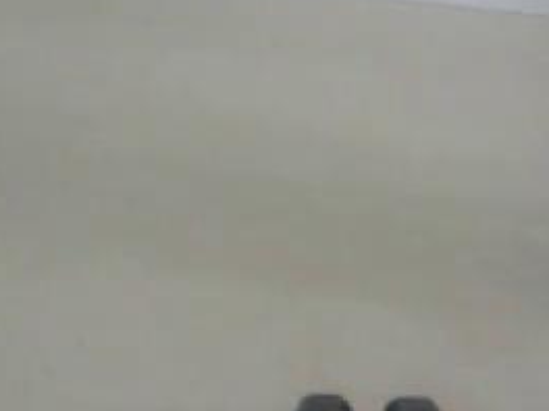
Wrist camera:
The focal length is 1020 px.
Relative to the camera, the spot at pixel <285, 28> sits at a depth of 0.662 m.
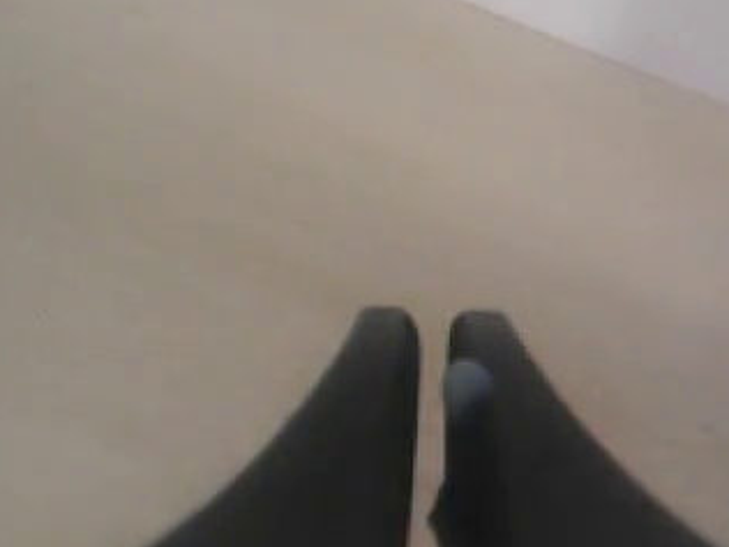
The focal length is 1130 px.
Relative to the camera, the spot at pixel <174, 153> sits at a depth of 0.492 m.
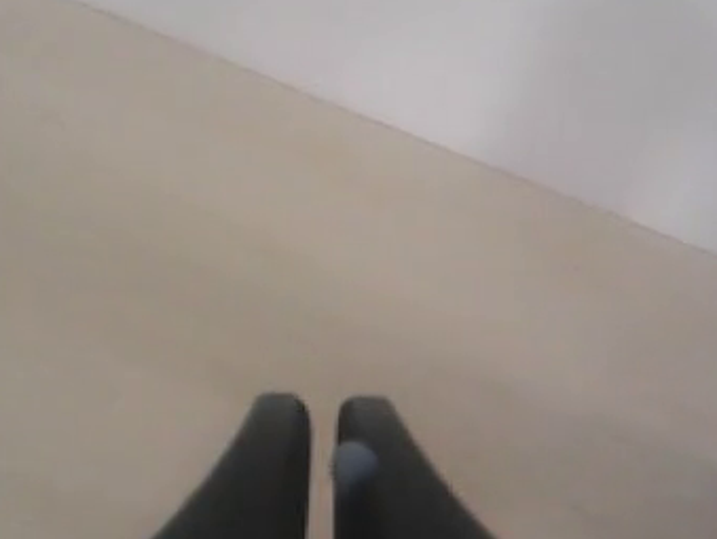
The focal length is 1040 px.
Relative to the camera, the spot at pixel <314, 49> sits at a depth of 0.701 m.
